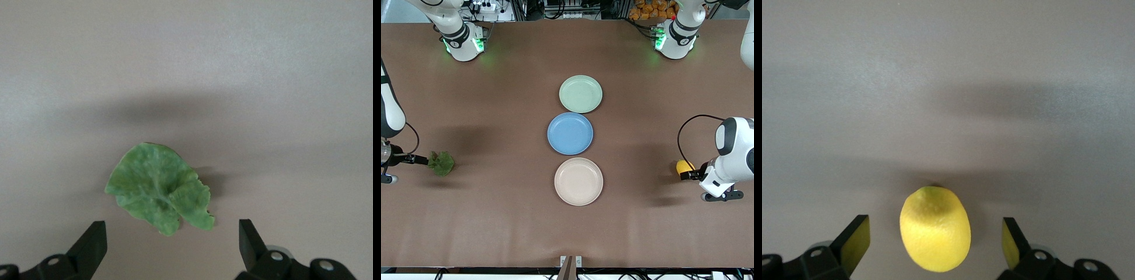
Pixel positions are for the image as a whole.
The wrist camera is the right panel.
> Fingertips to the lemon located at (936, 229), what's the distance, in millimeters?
21 mm
